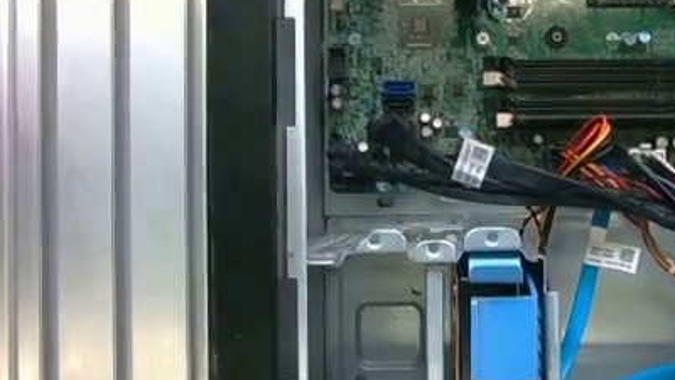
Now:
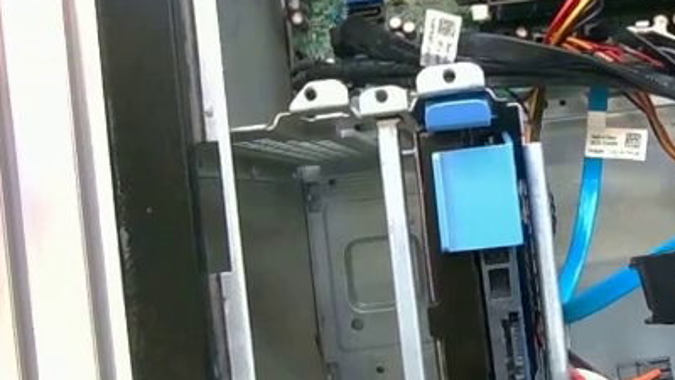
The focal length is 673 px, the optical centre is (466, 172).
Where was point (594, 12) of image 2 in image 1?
[607, 143]
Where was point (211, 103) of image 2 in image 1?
[293, 248]
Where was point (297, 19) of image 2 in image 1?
[337, 104]
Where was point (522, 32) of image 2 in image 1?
[538, 140]
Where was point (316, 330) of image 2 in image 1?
out of view
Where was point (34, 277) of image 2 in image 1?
[63, 307]
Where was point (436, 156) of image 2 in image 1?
[474, 302]
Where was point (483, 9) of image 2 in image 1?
[507, 117]
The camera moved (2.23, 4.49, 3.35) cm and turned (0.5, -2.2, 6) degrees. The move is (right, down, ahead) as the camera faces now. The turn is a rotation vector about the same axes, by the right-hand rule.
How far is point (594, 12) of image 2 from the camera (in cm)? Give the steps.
Same point in image 1: (607, 143)
Lens distortion: small
Corrected for the turn = (607, 143) rotated by (-0.5, 2.2, -6) degrees = (631, 133)
Parallax in y = 133 - 12 = 121 px
Pixels from centre = 133 - 172 = -39 px
Depth = (focal length * move down - pixels from centre * move ahead) / parallax = (673 * 4.49 - (-39) * 3.35) / 121 = (3021.77 - (-130.65)) / 121 = 3152.42 / 121 = 26.1 cm
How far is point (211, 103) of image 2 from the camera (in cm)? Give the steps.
Same point in image 1: (293, 248)
Lens distortion: small
Corrected for the turn = (293, 248) rotated by (-0.5, 2.2, -6) degrees = (329, 269)
Parallax in y = 269 - 103 = 166 px
Pixels from centre = 269 - 172 = 97 px
Depth = (focal length * move down - pixels from centre * move ahead) / parallax = (673 * 4.49 - 97 * 3.35) / 166 = (3021.77 - 324.95) / 166 = 2696.82 / 166 = 16.2 cm
